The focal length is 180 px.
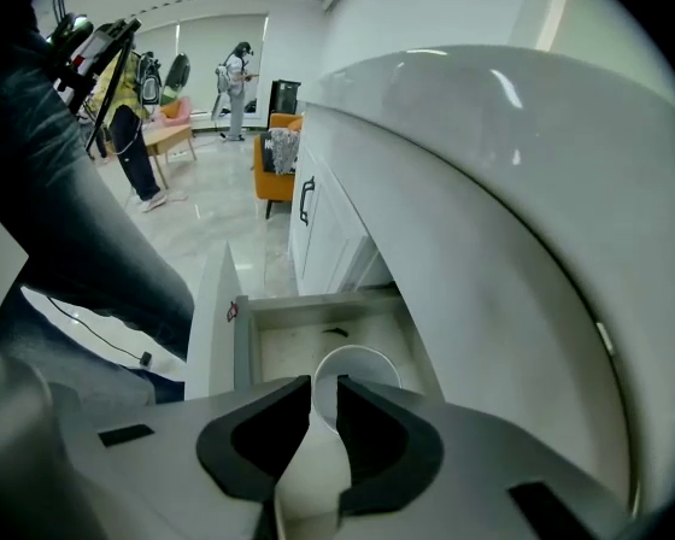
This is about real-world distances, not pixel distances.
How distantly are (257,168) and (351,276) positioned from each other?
1.028 meters

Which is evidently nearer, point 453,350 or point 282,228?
point 453,350

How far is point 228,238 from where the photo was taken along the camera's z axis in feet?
3.241

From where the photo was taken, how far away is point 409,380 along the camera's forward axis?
219 mm

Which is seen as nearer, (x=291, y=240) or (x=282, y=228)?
(x=291, y=240)

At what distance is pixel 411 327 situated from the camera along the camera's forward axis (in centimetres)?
24.5

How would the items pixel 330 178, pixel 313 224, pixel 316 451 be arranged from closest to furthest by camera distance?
pixel 316 451
pixel 330 178
pixel 313 224

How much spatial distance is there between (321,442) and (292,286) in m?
0.769

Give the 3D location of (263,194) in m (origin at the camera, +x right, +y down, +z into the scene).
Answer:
(-0.457, -0.480, 1.034)

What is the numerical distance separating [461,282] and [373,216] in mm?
112

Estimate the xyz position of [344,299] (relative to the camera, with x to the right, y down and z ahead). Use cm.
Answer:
(0.8, 3.6, 21.6)

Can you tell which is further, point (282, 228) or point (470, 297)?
point (282, 228)

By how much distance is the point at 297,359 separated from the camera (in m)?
0.208

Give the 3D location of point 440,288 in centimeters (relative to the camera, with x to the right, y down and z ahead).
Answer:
(6.3, 1.1, 10.1)

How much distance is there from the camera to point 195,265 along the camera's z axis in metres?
0.817

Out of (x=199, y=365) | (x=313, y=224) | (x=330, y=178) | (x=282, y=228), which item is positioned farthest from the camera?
(x=282, y=228)

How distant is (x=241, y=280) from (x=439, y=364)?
92.2 centimetres

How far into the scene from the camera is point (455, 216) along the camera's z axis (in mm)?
90

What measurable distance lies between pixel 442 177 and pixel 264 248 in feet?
3.376

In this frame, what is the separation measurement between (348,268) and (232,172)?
195.7 centimetres

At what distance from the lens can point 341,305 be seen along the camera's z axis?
21.8cm

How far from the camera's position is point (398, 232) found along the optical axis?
14.0cm

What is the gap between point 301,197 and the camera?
0.445 meters
